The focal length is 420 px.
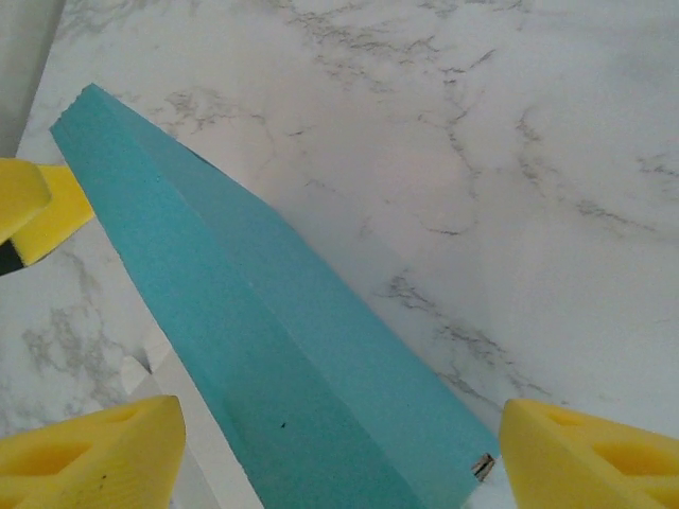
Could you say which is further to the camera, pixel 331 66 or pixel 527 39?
pixel 331 66

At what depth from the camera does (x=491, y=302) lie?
0.199 m

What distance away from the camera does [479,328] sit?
0.200 metres

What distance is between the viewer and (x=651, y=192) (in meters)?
0.174

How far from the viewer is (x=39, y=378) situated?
39.4 cm

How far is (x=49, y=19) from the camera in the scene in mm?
567

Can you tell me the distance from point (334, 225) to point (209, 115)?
0.163 meters

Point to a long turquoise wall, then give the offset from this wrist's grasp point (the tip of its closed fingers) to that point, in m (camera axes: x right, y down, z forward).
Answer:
(264, 349), offset (-0.018, -0.015, 0.003)

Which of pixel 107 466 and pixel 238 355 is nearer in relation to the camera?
pixel 107 466

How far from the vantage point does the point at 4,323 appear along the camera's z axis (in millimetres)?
452

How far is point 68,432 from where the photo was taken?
0.239ft

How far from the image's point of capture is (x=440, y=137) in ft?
0.750

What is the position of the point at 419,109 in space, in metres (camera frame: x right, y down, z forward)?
(0.046, -0.085, 0.239)

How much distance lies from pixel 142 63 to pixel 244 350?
41.2 cm

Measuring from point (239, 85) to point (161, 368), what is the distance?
0.224m

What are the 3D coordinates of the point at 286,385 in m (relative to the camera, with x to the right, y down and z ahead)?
(-0.011, 0.028, 0.092)

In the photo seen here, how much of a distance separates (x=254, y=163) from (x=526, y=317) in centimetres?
20.6

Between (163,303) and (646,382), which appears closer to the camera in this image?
(163,303)
